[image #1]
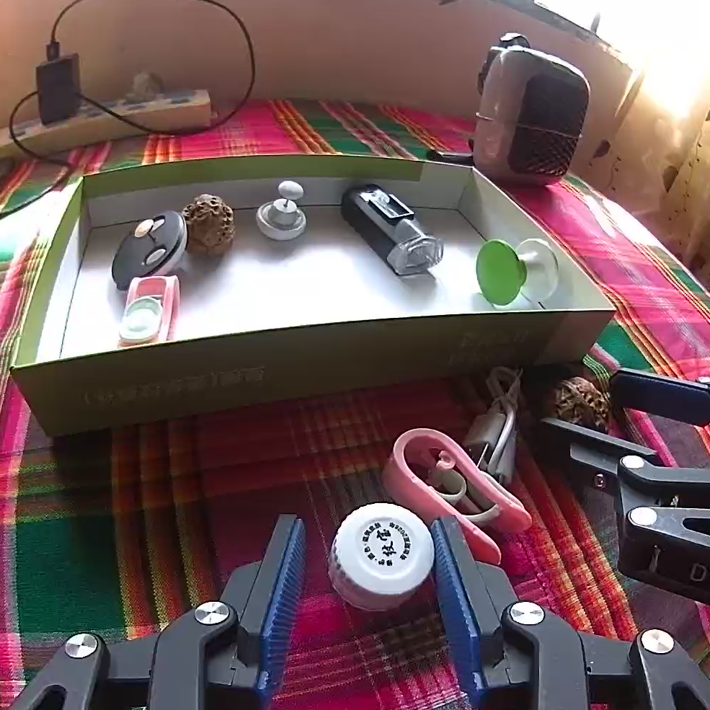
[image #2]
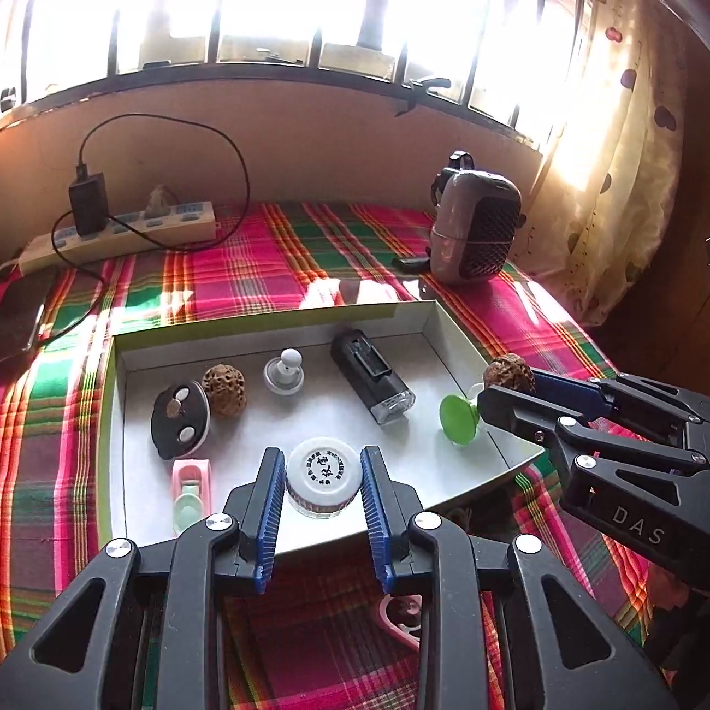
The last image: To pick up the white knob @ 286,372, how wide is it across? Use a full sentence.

The white knob @ 286,372 is approximately 0.025 m in width.

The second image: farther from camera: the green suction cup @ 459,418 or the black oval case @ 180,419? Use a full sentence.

Comparing how far the green suction cup @ 459,418 and the black oval case @ 180,419 are from the camera, the farther is the green suction cup.

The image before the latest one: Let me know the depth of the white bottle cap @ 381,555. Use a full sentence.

The distance between the lens and the white bottle cap @ 381,555 is 0.107 m.

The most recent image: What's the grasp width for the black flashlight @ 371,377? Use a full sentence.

The estimated width of the black flashlight @ 371,377 is 0.028 m.

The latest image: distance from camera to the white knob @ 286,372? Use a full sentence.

The white knob @ 286,372 is at a depth of 0.204 m.

